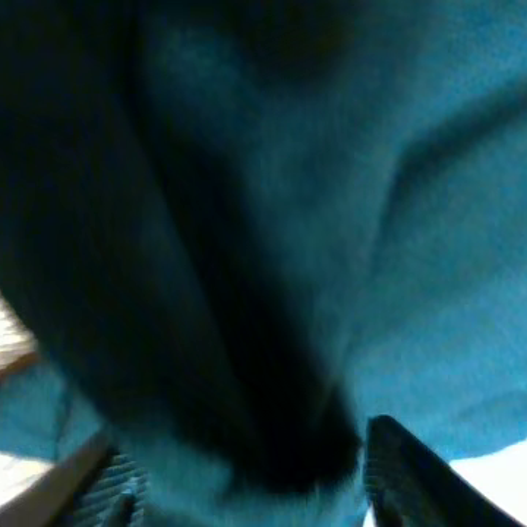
Right now, the dark cloth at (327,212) is 2 inches from the gripper tips.
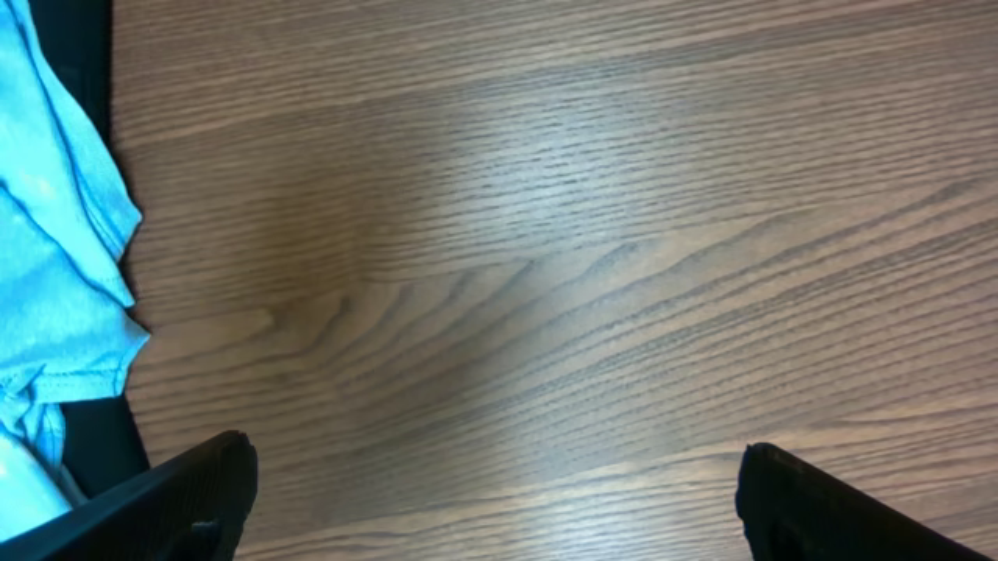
Right now, the black fabric at (105,460) is 10 inches from the gripper tips.
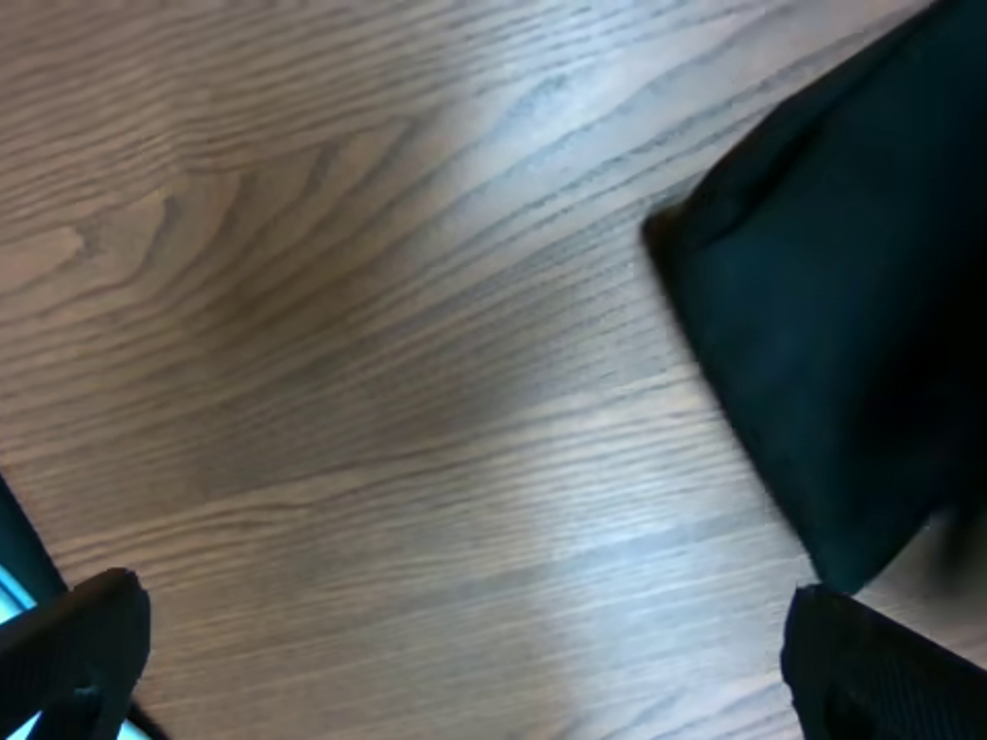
Right now, the black fabric at (887,255) is 9 inches from the gripper tips.
